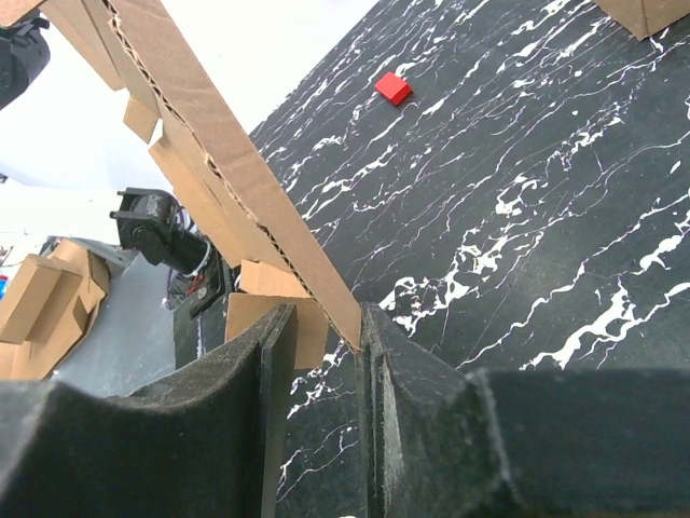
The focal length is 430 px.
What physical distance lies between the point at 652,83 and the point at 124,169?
2.834ft

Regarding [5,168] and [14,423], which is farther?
[5,168]

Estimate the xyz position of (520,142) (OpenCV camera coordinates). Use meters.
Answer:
(0.159, -0.109, 0.385)

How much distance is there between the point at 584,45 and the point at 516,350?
0.30m

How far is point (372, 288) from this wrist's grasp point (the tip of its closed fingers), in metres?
0.27

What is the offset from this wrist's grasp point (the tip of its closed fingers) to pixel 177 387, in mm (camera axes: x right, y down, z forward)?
(-21, 5, -77)

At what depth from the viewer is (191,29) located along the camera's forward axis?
2.395 feet

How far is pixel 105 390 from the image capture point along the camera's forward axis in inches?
27.17

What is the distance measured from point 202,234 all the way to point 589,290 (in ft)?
1.97

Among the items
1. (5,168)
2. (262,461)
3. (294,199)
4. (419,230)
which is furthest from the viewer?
(5,168)

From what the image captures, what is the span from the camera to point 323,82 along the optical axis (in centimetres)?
72.9

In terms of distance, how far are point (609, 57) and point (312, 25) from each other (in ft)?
1.86

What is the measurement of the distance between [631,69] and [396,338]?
375 mm

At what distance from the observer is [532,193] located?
1.148ft

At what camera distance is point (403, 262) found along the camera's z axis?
40.3cm

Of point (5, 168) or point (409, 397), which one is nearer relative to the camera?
point (409, 397)

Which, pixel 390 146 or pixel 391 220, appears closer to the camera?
pixel 391 220

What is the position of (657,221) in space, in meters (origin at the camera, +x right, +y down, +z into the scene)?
(0.205, -0.027, 0.277)

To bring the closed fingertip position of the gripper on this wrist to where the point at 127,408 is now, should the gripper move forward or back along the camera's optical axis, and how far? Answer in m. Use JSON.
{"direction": "back", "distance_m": 0.107}

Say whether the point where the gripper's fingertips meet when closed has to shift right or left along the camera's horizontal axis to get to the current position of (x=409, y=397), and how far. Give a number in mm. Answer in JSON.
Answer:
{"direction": "right", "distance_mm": 18}

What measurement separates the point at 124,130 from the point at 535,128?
739 mm

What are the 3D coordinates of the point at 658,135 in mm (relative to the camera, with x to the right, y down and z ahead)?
(227, -93, 305)

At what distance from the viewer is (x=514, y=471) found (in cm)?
3.9

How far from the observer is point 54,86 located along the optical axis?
0.73 metres

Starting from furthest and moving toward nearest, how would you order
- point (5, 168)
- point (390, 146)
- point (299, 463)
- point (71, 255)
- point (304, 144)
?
point (71, 255) → point (5, 168) → point (304, 144) → point (390, 146) → point (299, 463)

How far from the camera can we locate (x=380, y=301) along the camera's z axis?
0.40 meters

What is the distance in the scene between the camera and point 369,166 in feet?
1.70
